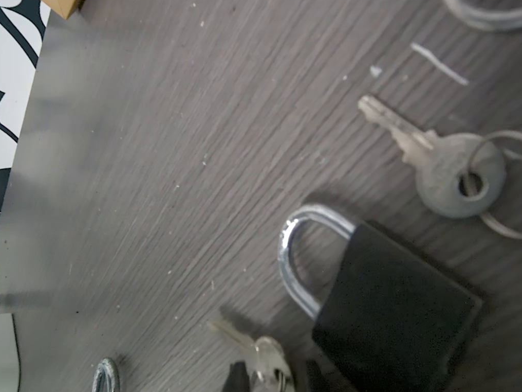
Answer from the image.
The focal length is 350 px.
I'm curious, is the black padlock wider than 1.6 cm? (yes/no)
Yes
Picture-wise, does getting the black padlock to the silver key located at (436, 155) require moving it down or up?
up
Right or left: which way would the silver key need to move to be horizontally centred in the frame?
left
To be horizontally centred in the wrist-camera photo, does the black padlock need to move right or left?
left
